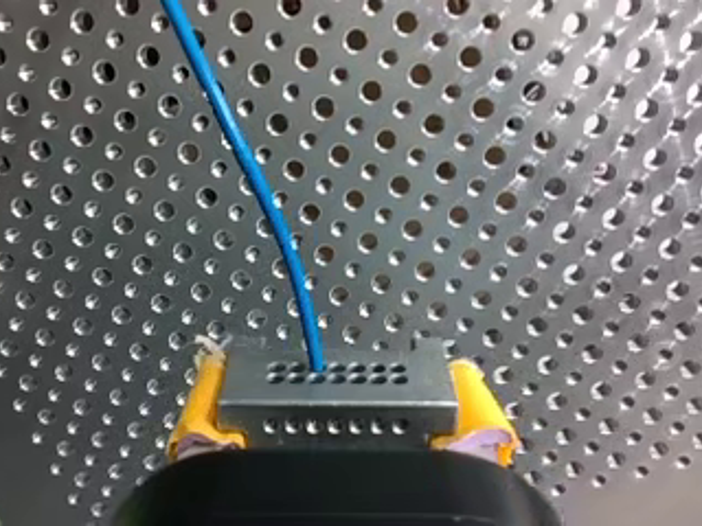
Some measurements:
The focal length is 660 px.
- Is the spot at (x=49, y=454) set back farther from the camera than the metal connector at (x=338, y=384)?
Options: No | Yes
- Yes
- Is the spot at (x=143, y=108) set back farther from the camera than the spot at (x=290, y=397)?
Options: Yes | No
- Yes
- Is the spot at (x=687, y=202) set back farther from the camera than the spot at (x=378, y=395)?
Options: Yes | No
- Yes
- Range to the spot at (x=314, y=202)?
Options: 48.8cm | 28.2cm
- 28.2cm
- does the spot at (x=178, y=191) sit further than 20cm away from the lens
Options: No | Yes
- Yes
- Roughly how far is the metal connector at (x=338, y=384) from the spot at (x=178, y=191) in the actual scene?
Options: 62.2cm | 33.5cm | 18.0cm | 115.4cm
- 18.0cm
